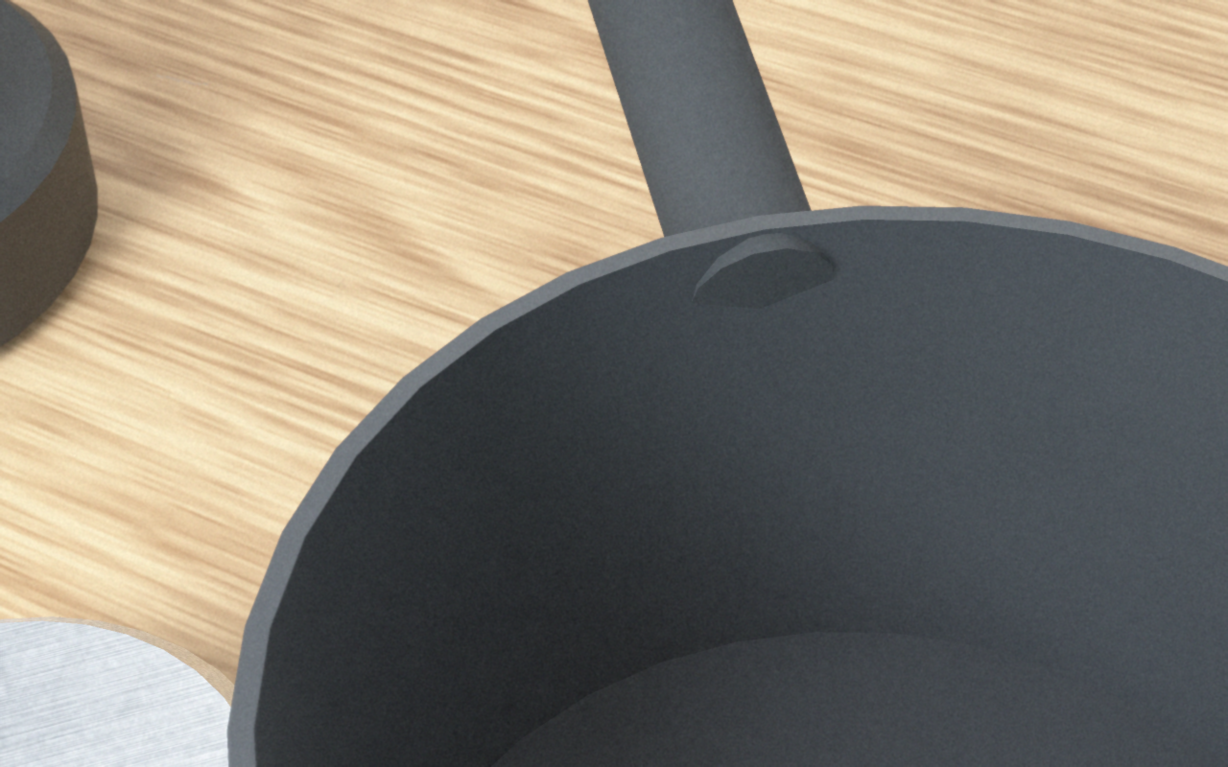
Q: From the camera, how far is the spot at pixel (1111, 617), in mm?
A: 348 millimeters
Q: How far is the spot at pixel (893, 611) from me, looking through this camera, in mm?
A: 363 millimeters
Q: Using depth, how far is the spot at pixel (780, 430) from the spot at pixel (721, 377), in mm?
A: 17 millimeters
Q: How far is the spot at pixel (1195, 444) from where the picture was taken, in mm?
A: 316 millimeters
